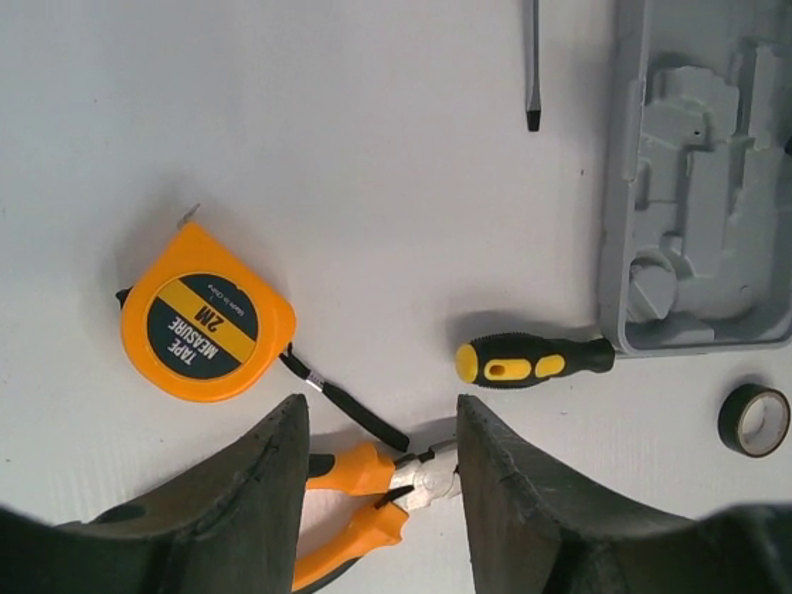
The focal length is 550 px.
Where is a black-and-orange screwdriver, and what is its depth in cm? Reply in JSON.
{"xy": [503, 360], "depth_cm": 24.7}
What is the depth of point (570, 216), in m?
0.27
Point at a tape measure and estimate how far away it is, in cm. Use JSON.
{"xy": [204, 325], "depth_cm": 20.9}
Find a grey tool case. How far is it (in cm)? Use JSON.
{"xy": [717, 261], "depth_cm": 28.7}
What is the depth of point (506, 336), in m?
0.26
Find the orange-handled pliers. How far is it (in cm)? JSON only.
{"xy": [411, 481], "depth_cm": 25.0}
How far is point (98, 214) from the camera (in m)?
0.21
